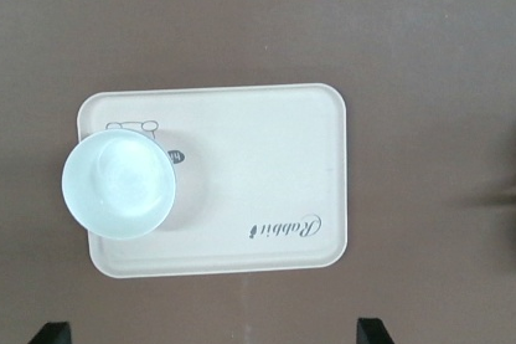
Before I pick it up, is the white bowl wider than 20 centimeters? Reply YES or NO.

NO

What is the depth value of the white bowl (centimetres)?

54.6 centimeters

